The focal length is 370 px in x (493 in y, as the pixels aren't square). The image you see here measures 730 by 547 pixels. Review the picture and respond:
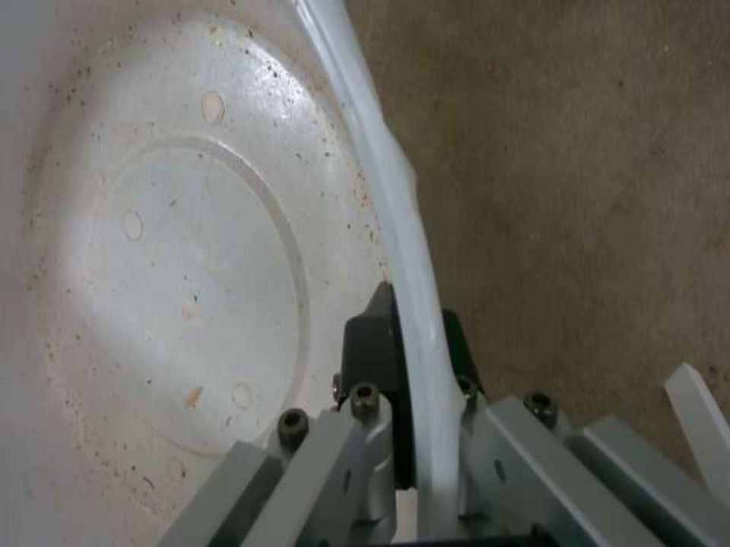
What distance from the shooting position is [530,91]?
607 mm

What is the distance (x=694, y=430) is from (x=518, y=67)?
1.648 ft

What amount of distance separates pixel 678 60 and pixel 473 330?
0.441 m

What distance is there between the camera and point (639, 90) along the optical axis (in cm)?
56.8

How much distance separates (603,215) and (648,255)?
0.088 m

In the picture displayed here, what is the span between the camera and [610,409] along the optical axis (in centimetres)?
67.5

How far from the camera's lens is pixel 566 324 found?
0.669 metres

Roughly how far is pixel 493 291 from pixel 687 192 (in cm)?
31.2

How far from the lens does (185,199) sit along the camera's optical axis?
18.9 centimetres

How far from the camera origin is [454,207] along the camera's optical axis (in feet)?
2.231

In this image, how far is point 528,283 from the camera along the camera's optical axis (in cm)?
67.2

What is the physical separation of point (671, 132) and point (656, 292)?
0.195 m

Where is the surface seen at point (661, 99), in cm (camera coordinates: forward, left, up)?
(56.4, -45.2, 20.0)

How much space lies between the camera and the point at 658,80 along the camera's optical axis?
56.0 centimetres

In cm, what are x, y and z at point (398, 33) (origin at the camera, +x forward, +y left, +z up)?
(64.4, -5.6, 31.4)

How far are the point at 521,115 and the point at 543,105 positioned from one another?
0.035m

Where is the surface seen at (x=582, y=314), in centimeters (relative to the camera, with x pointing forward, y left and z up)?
(65.8, -38.5, -5.4)

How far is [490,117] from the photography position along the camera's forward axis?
630mm
